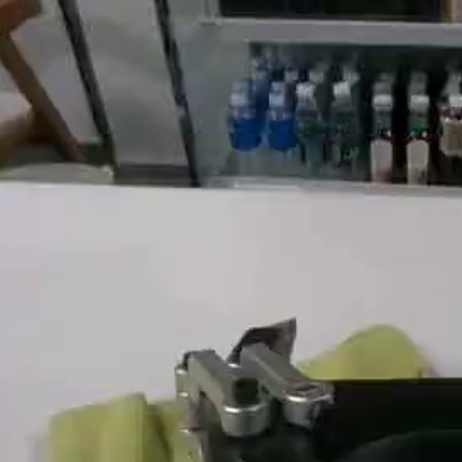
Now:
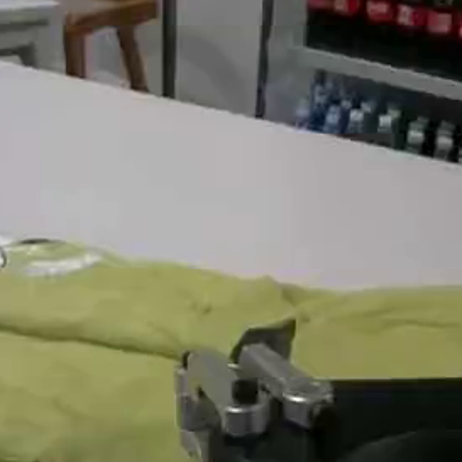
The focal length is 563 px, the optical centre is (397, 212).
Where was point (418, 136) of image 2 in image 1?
[386, 100]
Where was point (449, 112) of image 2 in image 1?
[418, 58]
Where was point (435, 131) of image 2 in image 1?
[406, 87]
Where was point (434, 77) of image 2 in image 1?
[390, 23]
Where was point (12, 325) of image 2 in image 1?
out of view
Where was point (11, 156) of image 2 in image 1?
out of view
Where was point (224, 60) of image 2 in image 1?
[145, 45]
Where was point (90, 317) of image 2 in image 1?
out of view
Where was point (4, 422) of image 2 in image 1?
out of view
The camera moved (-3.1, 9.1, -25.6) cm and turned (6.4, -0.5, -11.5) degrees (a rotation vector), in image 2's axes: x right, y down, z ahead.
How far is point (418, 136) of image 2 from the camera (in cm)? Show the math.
Match in image 1: (386, 100)
Lens distortion: small
Corrected for the turn = (386, 100) rotated by (-6.4, 0.5, 11.5) degrees = (407, 164)
Shift in y = 164 − 136 = 28 px
Pixels from centre = 164 − 212 = -48 px
Depth = (focal length × move down − pixels from centre × move ahead) / shift = (563 × 9.1 − (-48) × (-25.6)) / 28 = (5123.3 − 1228.8) / 28 = 3894.5 / 28 = 139.1 cm
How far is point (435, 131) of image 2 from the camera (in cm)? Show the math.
Match in image 1: (406, 87)
Lens distortion: small
Corrected for the turn = (406, 87) rotated by (-6.4, 0.5, 11.5) degrees = (429, 156)
Shift in y = 156 − 131 = 25 px
Pixels from centre = 156 − 212 = -56 px
Depth = (focal length × move down − pixels from centre × move ahead) / shift = (563 × 9.1 − (-56) × (-25.6)) / 25 = (5123.3 − 1433.6) / 25 = 3689.7 / 25 = 147.6 cm
